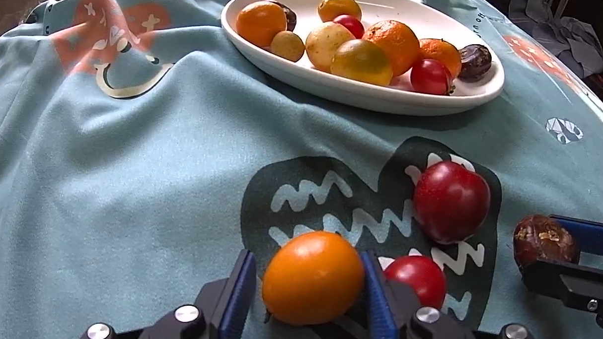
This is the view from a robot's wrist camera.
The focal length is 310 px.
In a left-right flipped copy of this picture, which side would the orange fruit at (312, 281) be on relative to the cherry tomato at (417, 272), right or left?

right

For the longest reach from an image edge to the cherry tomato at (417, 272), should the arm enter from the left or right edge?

left

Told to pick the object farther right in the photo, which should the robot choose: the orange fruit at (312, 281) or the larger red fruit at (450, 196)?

the larger red fruit

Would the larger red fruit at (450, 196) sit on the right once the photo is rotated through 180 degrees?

no

